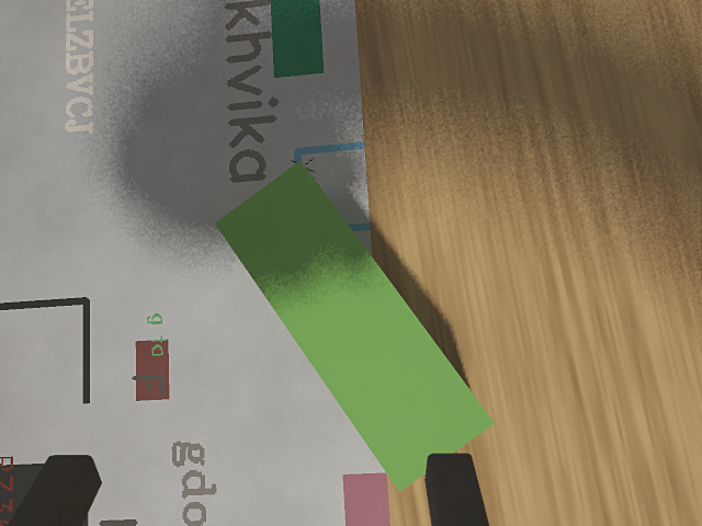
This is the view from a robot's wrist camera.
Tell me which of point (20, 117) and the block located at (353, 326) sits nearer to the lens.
The block located at (353, 326)
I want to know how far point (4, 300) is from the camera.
~264 mm
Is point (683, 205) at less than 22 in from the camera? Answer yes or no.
Yes
